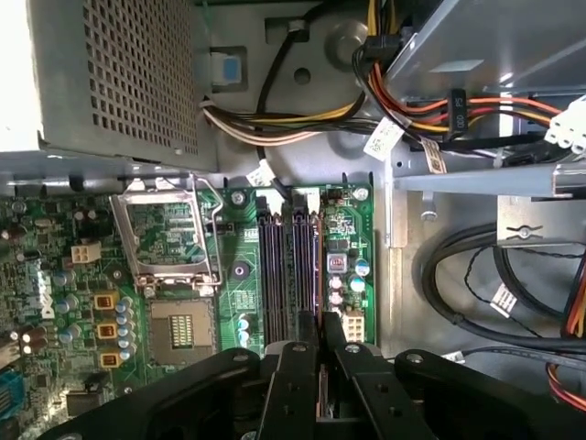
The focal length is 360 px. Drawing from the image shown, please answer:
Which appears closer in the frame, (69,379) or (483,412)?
(483,412)

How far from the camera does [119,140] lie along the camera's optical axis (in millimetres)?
100

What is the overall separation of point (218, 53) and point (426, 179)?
0.142 meters

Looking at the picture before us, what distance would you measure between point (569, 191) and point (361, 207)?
137mm

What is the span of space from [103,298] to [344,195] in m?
0.155

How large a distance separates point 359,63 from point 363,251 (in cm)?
10.5

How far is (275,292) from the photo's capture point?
0.697 ft

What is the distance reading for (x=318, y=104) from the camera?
0.702 ft

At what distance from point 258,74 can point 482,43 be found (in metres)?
0.127

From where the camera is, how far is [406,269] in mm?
229

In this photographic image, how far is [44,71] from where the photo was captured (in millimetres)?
70

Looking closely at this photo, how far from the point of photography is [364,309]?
0.714ft

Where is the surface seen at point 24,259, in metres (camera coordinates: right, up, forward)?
(-0.164, -0.022, 0.217)

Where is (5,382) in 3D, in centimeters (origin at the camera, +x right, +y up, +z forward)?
(-17.5, -9.6, 21.8)

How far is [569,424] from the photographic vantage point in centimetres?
7.3

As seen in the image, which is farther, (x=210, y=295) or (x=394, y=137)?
(x=210, y=295)

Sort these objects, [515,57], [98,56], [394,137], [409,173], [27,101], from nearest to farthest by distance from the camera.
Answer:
[27,101] < [98,56] < [515,57] < [394,137] < [409,173]

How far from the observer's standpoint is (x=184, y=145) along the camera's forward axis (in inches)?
6.31

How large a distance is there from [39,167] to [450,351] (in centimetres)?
24.1

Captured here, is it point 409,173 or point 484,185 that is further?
point 409,173

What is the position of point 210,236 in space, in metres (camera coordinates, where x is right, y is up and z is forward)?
(-0.049, -0.007, 0.211)

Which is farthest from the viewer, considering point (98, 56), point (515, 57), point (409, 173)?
point (409, 173)

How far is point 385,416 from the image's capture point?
0.249 ft
